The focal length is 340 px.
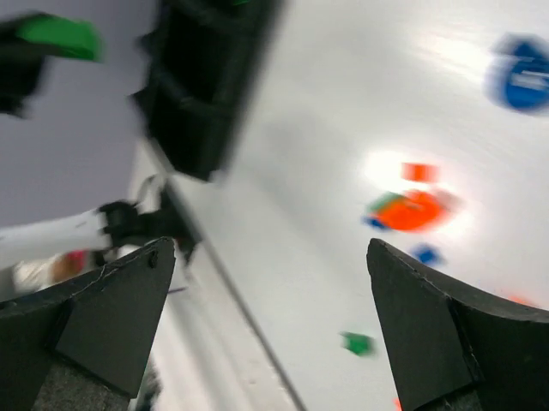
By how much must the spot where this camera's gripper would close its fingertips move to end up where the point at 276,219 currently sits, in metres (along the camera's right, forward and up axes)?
(-0.001, 0.325, -0.004)

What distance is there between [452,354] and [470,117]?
0.250 metres

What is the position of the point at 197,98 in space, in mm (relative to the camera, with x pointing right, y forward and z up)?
(-121, 486, 152)

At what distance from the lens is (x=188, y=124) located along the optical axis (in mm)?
641

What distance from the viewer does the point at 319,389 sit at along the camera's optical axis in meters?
0.426

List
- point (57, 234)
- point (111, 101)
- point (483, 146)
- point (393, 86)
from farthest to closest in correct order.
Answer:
point (111, 101) > point (57, 234) > point (393, 86) > point (483, 146)

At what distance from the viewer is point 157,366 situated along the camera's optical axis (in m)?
0.918

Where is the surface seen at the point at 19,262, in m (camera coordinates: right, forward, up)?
(-0.436, 0.554, -0.098)

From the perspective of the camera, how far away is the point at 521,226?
247mm

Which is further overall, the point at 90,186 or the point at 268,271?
the point at 90,186

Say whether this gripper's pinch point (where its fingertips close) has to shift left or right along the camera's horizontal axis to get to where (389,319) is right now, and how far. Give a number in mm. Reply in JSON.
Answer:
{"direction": "right", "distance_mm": 44}

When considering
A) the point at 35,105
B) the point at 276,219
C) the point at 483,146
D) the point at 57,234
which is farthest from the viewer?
the point at 35,105

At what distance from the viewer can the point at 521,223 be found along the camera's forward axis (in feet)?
0.810

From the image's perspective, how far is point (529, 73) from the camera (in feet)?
0.775

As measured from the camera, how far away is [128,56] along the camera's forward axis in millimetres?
745

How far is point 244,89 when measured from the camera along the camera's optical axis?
0.490 metres

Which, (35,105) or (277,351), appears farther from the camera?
(35,105)

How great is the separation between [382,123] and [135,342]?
0.972 feet

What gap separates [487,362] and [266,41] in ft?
1.589

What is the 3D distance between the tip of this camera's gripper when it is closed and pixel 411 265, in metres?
0.063

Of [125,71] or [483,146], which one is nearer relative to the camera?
[483,146]

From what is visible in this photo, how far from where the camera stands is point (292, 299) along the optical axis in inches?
18.05

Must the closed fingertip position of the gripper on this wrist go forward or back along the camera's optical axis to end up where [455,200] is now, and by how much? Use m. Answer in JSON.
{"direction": "forward", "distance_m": 0.134}

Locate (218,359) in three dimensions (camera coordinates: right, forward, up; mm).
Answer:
(-121, 649, -302)

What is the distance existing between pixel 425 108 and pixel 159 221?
0.550 meters

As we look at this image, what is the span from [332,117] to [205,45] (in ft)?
1.064

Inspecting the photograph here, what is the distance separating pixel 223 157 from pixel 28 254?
0.364 metres
